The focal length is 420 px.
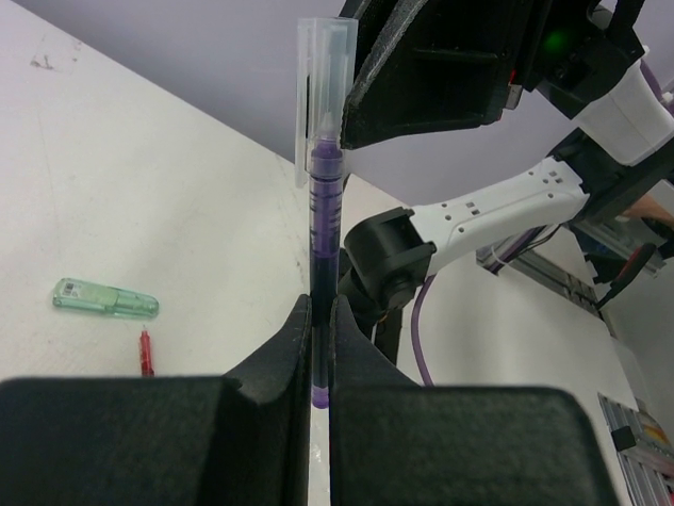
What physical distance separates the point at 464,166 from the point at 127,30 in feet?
1.88

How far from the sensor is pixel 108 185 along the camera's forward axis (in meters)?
0.47

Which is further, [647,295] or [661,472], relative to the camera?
[647,295]

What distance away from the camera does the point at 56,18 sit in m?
0.65

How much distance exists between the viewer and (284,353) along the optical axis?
0.10 m

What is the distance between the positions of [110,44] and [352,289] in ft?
1.85

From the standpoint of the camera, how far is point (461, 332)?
596 millimetres

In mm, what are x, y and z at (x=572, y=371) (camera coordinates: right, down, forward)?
(391, 196, 675)

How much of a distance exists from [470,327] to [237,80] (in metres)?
0.53

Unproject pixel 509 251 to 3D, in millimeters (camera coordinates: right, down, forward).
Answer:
(307, -2, 731)

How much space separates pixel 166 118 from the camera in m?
0.59

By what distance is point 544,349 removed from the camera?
2.217 ft

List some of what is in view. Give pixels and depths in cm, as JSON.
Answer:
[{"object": "purple pen", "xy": [324, 211], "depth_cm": 12.1}]

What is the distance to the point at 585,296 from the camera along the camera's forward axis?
88.7 centimetres

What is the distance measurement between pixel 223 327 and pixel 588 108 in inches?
15.06

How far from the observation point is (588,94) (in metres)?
0.26

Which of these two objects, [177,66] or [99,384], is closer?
[99,384]
